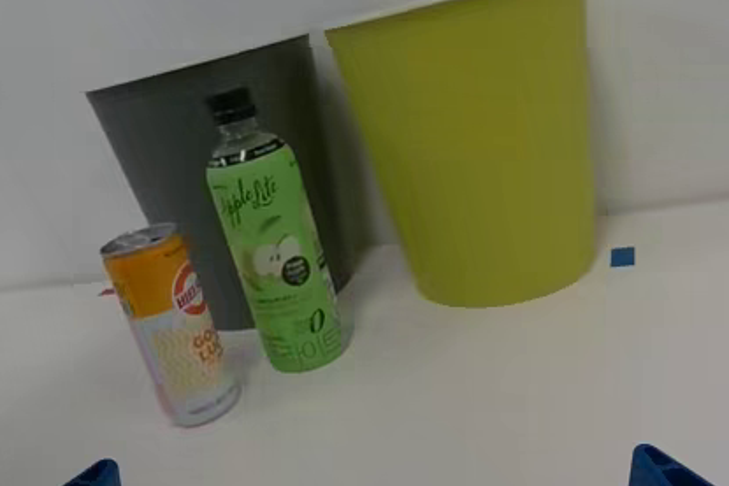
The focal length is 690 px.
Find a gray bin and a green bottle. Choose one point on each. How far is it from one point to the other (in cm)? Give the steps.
Gray bin: pixel (164, 137), depth ≈ 52.7 cm
Green bottle: pixel (260, 199), depth ≈ 46.2 cm
Offset in the image plane ≈ 10.1 cm
Depth offset = 52.7 - 46.2 = 6.5 cm
Total distance = sqrt(offset in the image plane^2 + depth offset^2) = sqrt(10.1^2 + 6.5^2) = 12.0 cm
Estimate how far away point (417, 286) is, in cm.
59.4
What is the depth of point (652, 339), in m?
0.440
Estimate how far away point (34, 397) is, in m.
0.582
